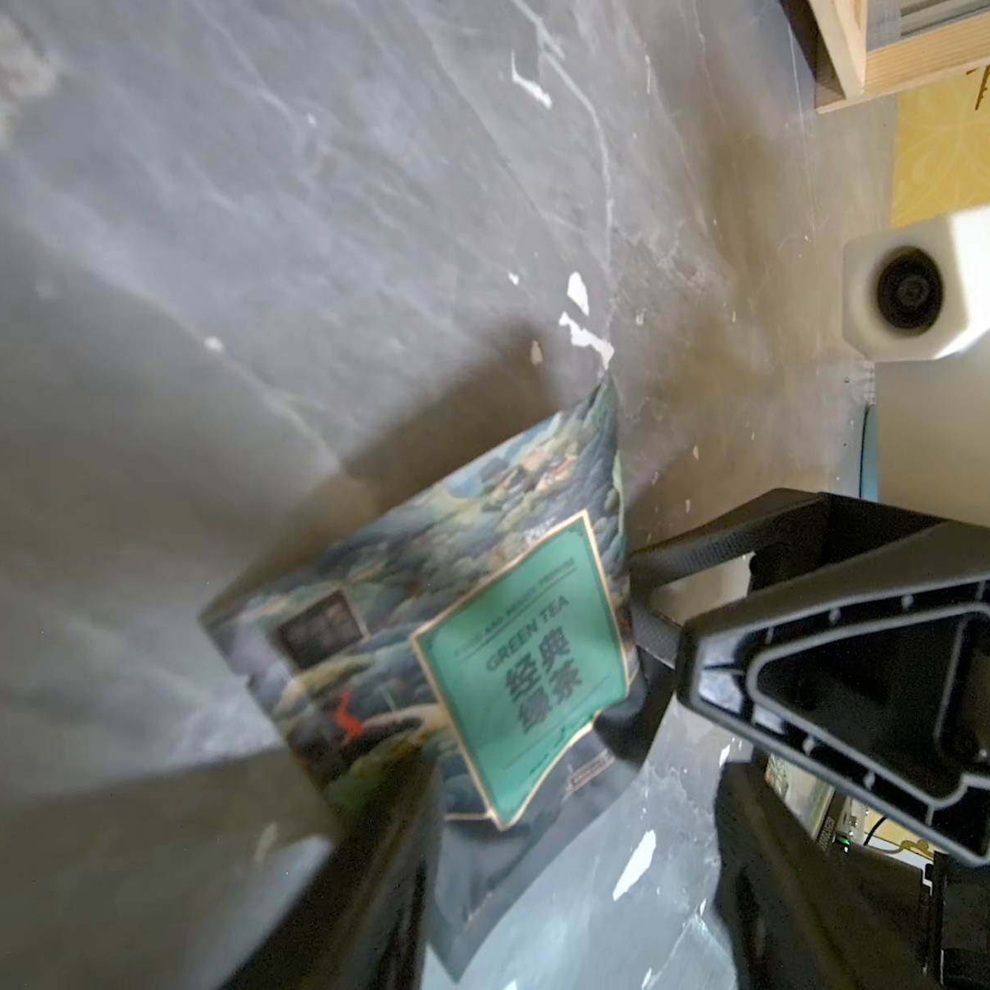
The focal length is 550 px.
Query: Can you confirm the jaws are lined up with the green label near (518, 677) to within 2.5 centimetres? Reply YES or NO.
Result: YES
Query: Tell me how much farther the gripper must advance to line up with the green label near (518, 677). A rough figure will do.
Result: 2 centimetres
